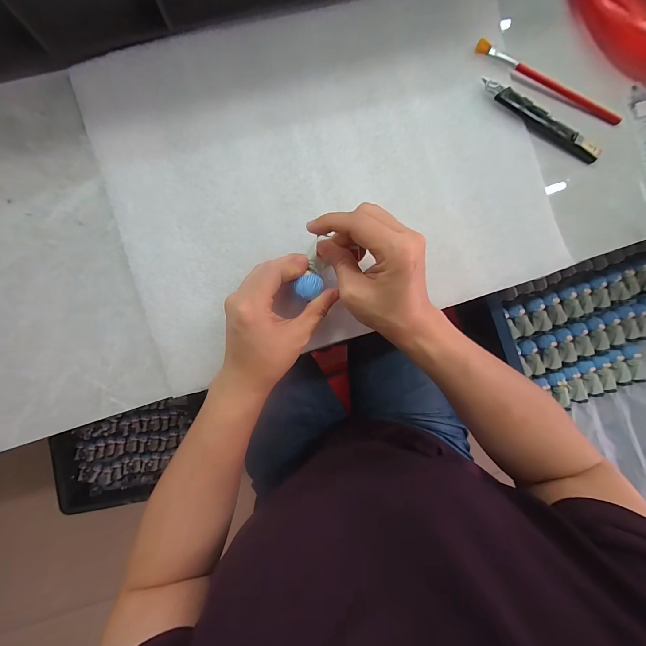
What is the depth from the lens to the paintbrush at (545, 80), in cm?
31.0
